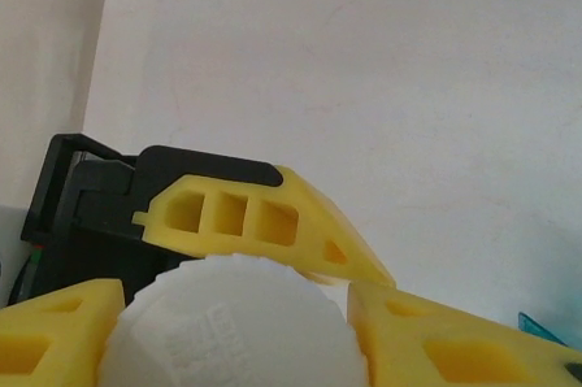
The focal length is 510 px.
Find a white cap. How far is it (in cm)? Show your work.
Position in the image: (229, 347)
Edges: (108, 345), (357, 345)
Apparent size = 357 - 108 = 249 px
True size ≈ 3.7 cm
Distance from the camera = focal length · true size / apparent size = 510 · 3.7 / 249 = 7.6 cm
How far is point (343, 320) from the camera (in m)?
0.076
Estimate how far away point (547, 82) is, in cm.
27.4
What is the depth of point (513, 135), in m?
0.285
